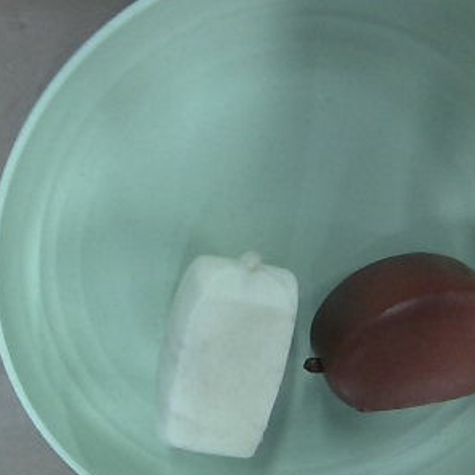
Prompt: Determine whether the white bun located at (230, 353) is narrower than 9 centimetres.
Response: Yep

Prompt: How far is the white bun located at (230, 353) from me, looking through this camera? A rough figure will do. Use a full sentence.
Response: The distance between the lens and the white bun located at (230, 353) is 22 centimetres.

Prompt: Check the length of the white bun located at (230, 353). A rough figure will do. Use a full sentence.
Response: The span of the white bun located at (230, 353) along its longest direction is 6 centimetres.

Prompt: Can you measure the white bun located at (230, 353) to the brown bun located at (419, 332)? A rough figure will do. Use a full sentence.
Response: The distance of the white bun located at (230, 353) from the brown bun located at (419, 332) is about 6 centimetres.

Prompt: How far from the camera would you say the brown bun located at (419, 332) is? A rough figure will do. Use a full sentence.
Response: The z-distance from the camera to the brown bun located at (419, 332) is 23 centimetres.

